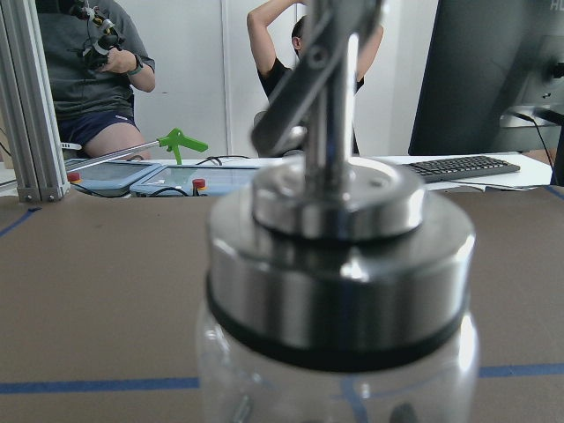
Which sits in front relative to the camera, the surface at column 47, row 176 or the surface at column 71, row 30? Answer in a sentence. It's the surface at column 47, row 176.
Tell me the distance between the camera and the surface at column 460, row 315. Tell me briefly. Approximately 31.7 cm.
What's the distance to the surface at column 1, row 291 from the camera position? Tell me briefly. Somewhere near 39.1 cm.
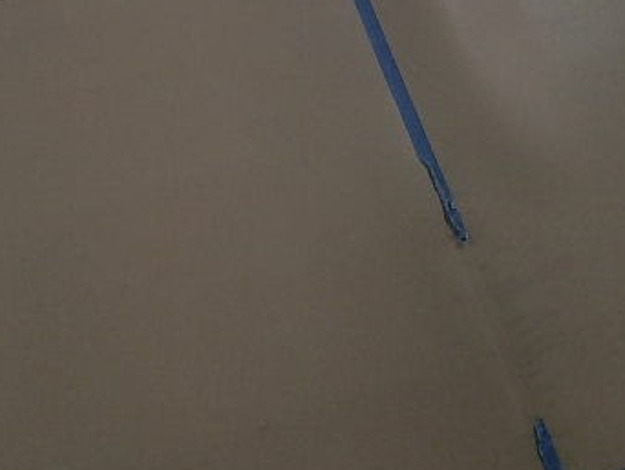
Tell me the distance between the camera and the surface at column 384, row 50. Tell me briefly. Approximately 55.1 cm.
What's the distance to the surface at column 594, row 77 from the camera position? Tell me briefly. Somewhere near 55.1 cm.
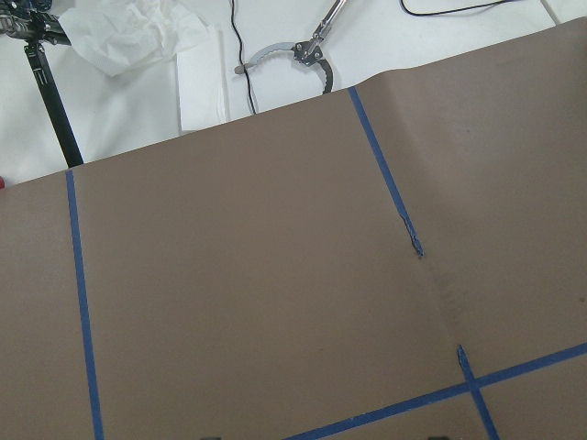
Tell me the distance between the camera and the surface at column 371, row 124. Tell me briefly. Approximately 56.7 cm.
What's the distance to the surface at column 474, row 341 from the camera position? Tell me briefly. Somewhere near 46.8 cm.
